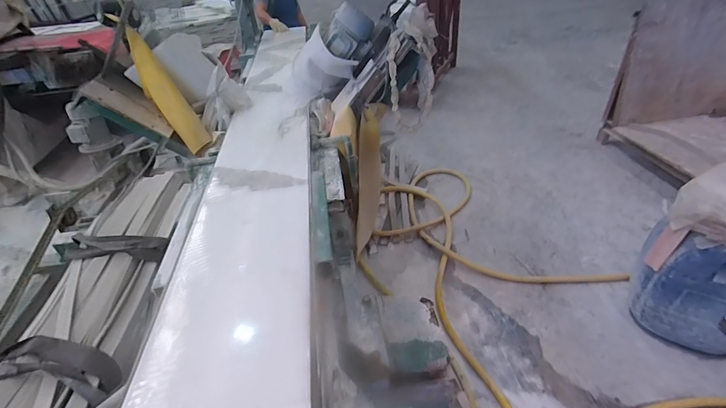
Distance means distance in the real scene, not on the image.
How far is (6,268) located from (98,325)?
1472mm

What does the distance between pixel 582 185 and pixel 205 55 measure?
1.950 metres

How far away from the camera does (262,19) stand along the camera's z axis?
8.132 ft

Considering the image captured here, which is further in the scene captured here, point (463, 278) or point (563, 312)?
point (463, 278)

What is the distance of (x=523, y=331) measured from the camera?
145.7 centimetres

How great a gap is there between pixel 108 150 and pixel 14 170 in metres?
0.644

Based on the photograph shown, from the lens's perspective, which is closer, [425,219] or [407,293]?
[407,293]

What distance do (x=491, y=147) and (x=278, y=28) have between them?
1652 mm

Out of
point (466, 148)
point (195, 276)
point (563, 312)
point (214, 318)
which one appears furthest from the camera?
point (466, 148)

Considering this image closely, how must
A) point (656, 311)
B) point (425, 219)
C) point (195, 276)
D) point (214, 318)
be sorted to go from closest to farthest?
point (214, 318) < point (195, 276) < point (656, 311) < point (425, 219)

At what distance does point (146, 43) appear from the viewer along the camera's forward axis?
1279 mm

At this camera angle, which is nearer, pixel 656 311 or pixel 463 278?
pixel 656 311

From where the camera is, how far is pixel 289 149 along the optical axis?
3.959ft

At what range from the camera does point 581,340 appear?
1.412 meters

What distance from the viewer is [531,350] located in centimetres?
139.7

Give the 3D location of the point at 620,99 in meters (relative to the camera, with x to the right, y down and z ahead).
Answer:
(1.477, -0.599, 2.100)

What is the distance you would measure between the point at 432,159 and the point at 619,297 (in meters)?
1.353

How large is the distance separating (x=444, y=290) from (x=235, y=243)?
1042 millimetres

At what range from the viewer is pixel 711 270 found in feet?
3.727

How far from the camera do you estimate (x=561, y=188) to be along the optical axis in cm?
193.8

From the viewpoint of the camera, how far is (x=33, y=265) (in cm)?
131.5

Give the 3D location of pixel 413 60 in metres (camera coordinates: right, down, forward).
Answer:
(0.178, -0.506, 1.294)

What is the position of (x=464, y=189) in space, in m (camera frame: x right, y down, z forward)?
(0.588, -0.083, 2.119)
